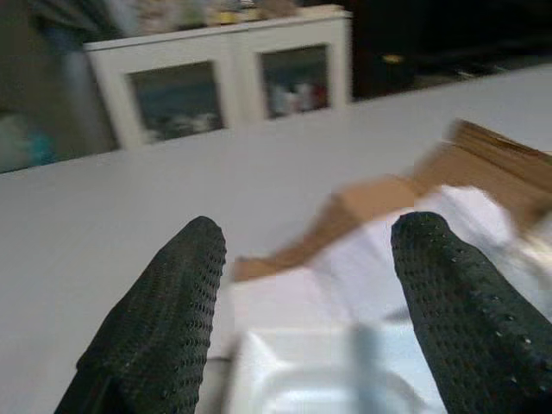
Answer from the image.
Input: From the camera's point of view, how much farther is point (x=398, y=196) than point (x=493, y=304) (m)? Just the number.
Output: 0.204
Input: How far does the camera sit from point (x=457, y=390) (m)? Just the number.
Output: 0.069
Input: Camera-to-point (x=304, y=97) range (m)? Just the number.
Output: 1.164
Input: Say the depth of point (x=195, y=31). Use m. Just the number.
Output: 0.915
Input: is point (x=296, y=83) more distant from the lens than point (x=433, y=226)
Output: yep
